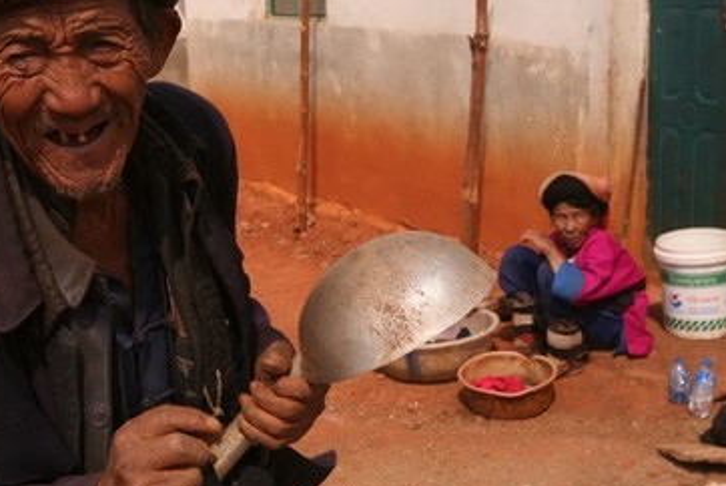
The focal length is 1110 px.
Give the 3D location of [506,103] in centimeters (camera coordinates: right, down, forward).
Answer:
(77, -75, 599)

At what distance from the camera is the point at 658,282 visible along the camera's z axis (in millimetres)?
5678

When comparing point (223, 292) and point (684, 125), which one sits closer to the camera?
point (223, 292)

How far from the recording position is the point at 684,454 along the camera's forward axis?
162 inches

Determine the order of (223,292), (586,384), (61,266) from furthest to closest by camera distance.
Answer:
(586,384) > (223,292) > (61,266)

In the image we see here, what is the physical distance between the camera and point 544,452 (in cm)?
430

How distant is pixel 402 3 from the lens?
6.73 meters

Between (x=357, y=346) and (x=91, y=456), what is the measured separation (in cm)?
37

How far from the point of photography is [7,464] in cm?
133

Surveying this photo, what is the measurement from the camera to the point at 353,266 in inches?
60.6

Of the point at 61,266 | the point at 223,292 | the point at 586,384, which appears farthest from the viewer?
the point at 586,384

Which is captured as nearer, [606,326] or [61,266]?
[61,266]

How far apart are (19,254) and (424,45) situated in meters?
5.44

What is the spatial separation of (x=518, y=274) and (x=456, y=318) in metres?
4.01

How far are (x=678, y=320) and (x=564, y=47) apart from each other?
1.44m

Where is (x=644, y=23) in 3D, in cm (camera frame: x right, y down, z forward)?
(134, -105, 534)

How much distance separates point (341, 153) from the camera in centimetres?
765

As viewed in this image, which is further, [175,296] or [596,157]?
[596,157]

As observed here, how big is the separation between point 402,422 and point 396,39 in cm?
292

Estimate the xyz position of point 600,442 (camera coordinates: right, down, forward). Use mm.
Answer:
(911, 767, 4359)

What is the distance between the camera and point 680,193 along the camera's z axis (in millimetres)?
5525

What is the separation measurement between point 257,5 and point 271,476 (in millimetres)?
7224

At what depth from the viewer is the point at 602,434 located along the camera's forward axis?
14.6 feet
